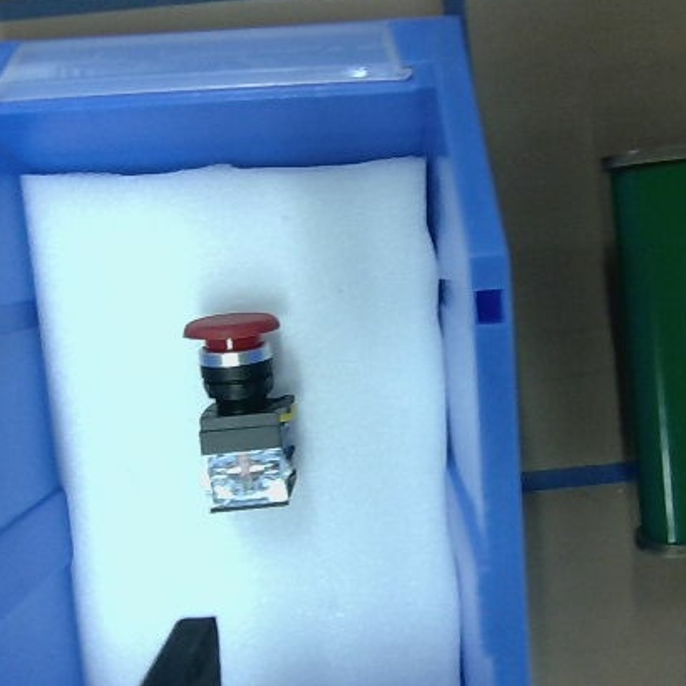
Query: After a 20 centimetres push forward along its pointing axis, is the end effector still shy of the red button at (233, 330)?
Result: Nope.
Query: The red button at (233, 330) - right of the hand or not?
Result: Nope.
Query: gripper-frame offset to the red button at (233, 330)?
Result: 7.9 centimetres to the left, 5.1 centimetres up and 14.5 centimetres forward.
